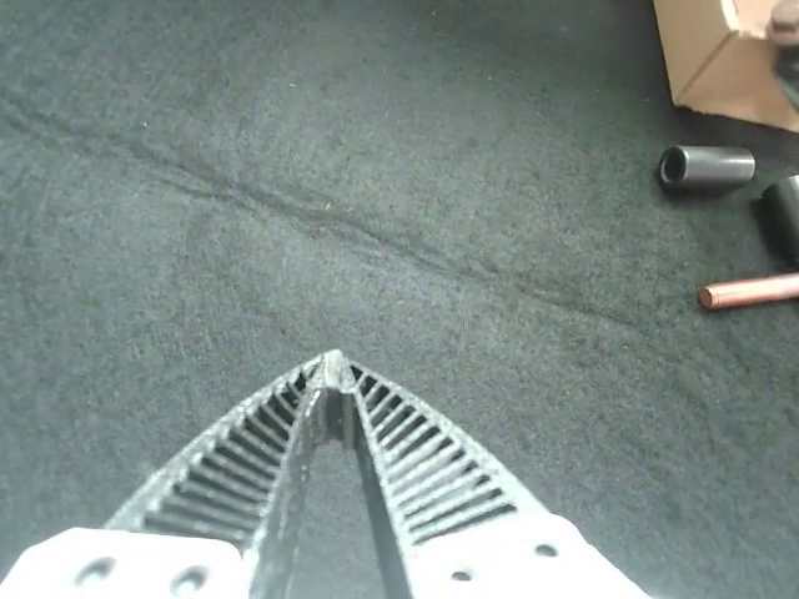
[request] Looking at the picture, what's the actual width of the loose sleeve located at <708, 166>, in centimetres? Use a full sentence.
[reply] The breadth of the loose sleeve located at <708, 166> is about 1.8 cm.
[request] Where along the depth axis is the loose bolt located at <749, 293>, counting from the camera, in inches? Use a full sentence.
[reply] The distance between the lens and the loose bolt located at <749, 293> is 8.2 in.
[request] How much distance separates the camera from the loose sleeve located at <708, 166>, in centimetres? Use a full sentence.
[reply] The z-distance from the camera to the loose sleeve located at <708, 166> is 22.1 cm.
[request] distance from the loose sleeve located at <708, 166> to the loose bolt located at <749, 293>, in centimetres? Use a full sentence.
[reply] A string stretched from the loose sleeve located at <708, 166> to the loose bolt located at <749, 293> would measure 5.2 cm.
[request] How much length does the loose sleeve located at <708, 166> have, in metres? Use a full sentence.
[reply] A ruler laid along the loose sleeve located at <708, 166> would read about 0.036 m.
